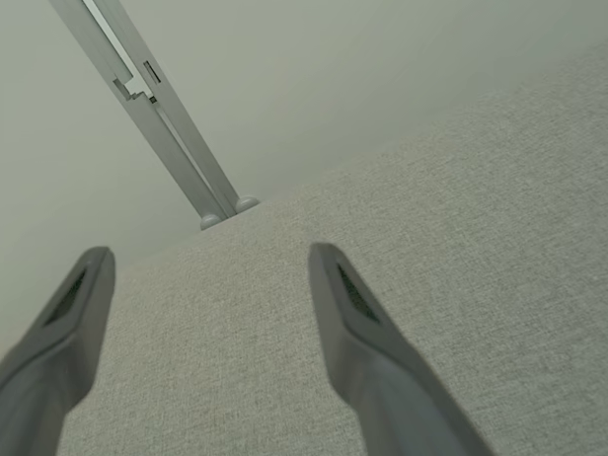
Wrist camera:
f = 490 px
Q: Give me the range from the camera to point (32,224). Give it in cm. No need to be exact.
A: approx. 77 centimeters
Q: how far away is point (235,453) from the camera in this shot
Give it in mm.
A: approx. 260 millimeters
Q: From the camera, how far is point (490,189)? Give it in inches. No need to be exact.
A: approx. 14 inches
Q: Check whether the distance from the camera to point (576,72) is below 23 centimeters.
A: nope
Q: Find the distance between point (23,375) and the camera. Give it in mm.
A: approx. 69 millimeters
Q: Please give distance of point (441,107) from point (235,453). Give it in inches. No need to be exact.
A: approx. 24 inches
